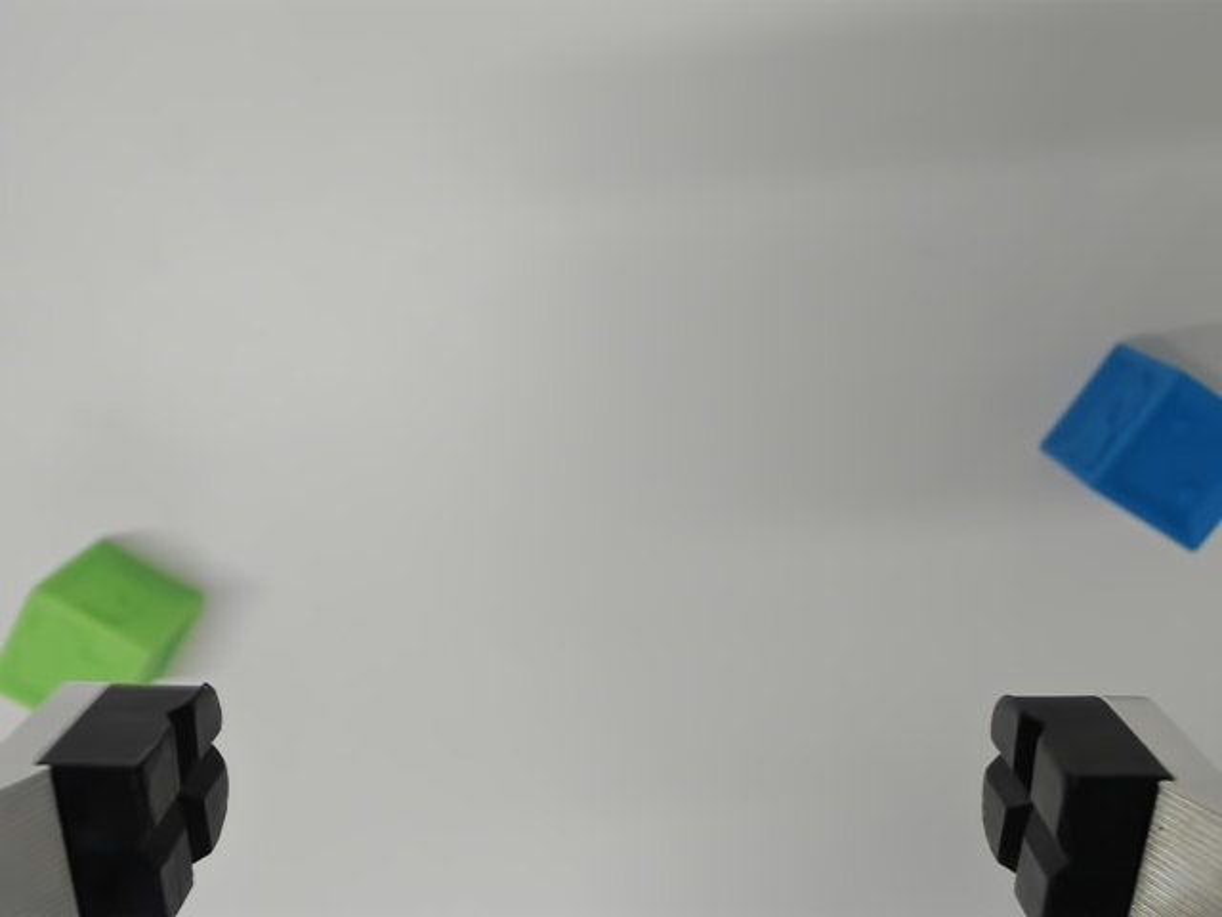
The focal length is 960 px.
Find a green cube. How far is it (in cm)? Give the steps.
Position in the image: (96, 619)
Edge pixels: (27, 600), (160, 675)
Apparent size = √((160 - 27)² + (675 - 600)²) = 153 px
Actual size ≈ 6.4 cm
Depth = focal length · actual size / apparent size = 960 · 6.4 / 153 = 40.2 cm
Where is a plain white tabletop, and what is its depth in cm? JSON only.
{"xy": [611, 383], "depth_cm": 42.0}
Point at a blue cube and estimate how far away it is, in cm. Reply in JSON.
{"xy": [1142, 444], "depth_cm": 36.9}
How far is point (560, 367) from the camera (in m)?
0.418
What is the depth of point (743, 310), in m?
0.409
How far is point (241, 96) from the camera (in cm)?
39.0
